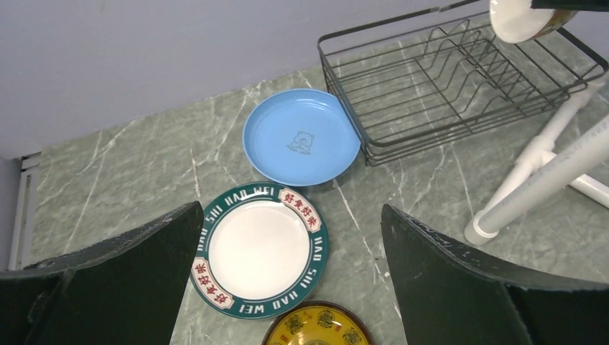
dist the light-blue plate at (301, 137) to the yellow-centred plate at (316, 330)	30.4 centimeters
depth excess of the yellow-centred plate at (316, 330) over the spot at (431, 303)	31.8 centimeters
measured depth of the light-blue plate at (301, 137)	54.5 centimeters
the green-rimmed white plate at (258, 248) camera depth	45.6 centimeters
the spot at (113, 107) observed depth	58.7 centimeters
